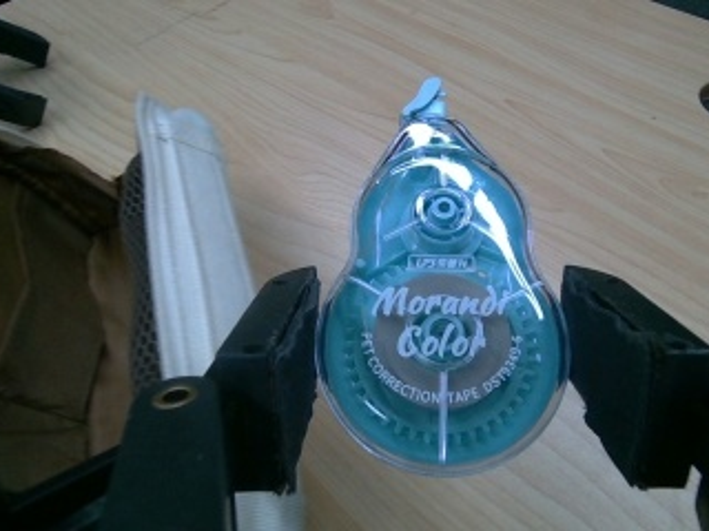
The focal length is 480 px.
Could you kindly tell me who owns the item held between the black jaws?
Sorry, the photo can't show that.

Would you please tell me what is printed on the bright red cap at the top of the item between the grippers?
The cap is actually light blue.

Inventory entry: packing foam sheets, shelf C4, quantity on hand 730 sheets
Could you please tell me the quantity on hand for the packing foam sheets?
730 sheets

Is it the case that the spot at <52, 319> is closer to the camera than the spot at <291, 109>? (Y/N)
Y

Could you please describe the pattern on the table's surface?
The table has a light wood-grain pattern.

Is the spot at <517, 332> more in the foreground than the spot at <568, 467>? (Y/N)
Y

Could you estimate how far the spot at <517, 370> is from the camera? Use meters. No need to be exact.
0.08 meters

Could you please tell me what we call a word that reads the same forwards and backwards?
A palindrome

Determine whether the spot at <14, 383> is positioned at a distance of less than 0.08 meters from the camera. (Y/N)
N

